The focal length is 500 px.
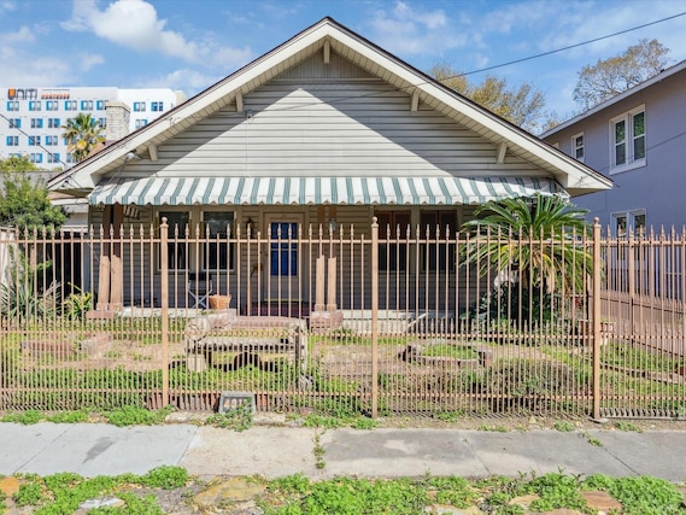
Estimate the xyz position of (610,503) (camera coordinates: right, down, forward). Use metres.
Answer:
(2.23, 2.05, 4.24)

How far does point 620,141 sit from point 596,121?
5.13 ft

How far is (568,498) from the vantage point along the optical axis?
428cm

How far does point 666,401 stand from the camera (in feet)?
21.2

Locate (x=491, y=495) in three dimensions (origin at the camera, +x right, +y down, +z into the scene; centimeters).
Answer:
(128, 205, 437)

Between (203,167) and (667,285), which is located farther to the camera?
(667,285)

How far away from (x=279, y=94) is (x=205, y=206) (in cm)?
330

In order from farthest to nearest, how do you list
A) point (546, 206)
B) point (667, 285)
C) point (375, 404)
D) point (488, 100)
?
1. point (488, 100)
2. point (667, 285)
3. point (546, 206)
4. point (375, 404)

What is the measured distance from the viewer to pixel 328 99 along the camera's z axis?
11.6 meters

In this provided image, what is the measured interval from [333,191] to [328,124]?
1843 mm

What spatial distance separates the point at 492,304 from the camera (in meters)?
10.5

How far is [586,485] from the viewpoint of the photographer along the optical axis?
4.54m

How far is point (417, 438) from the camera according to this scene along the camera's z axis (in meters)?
5.64

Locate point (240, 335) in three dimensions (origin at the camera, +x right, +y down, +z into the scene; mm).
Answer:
(-1376, 1050, 6671)

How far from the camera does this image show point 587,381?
6556 millimetres

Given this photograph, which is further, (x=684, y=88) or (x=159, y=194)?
(x=684, y=88)

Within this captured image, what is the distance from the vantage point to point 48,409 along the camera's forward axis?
20.5 feet

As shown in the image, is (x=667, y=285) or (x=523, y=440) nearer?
(x=523, y=440)

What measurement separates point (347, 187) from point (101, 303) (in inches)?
232

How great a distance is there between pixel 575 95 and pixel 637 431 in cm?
3163

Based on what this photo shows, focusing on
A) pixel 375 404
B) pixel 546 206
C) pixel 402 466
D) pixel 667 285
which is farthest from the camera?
pixel 667 285

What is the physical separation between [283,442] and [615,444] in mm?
3641

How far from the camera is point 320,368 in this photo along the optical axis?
6.77m
